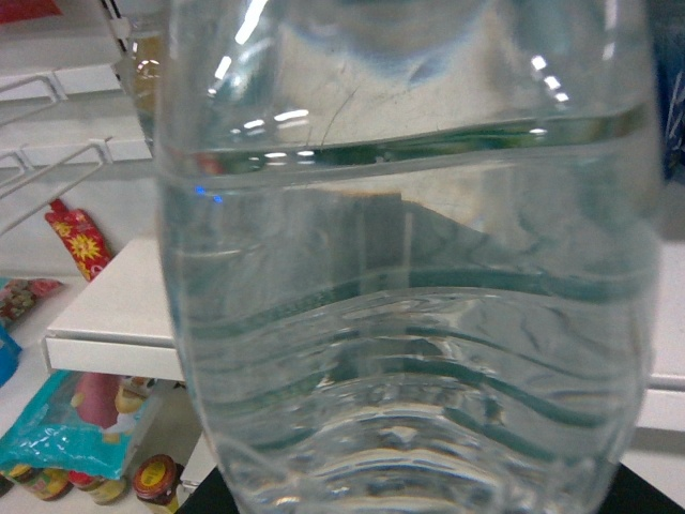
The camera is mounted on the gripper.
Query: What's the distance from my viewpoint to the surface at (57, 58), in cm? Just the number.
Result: 56
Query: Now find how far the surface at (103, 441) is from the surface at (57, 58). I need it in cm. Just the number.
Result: 50
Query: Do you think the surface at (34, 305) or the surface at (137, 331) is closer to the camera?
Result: surface at (137, 331)
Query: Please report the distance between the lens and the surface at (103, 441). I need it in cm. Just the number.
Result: 51
